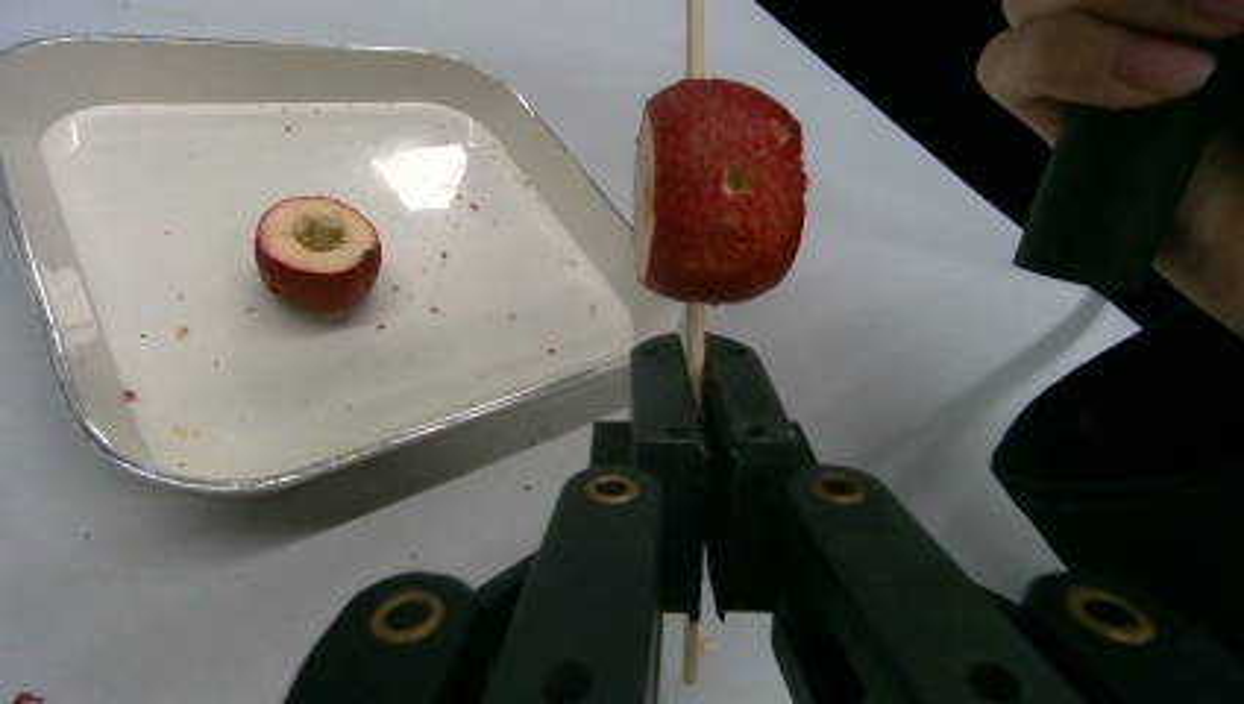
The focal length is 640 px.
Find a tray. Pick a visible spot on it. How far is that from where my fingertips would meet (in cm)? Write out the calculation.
Where the fingertips would meet: pixel (676, 394), depth ~ 11.4 cm
Tray: pixel (239, 394), depth ~ 14.4 cm
Forward = object depth - fingertip depth = 14.4 - 11.4 = 3.0 cm
Right of the fingertips ~ -9.7 cm
Down from the fingertips ~ 0.2 cm
Total distance = sqrt(forward**2 + right**2 + down**2) = sqrt(3.0**2 + (-9.7)**2 + 0.2**2) = 10.2 cm
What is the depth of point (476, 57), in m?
0.28
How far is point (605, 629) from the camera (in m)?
0.05
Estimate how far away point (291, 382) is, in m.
0.15
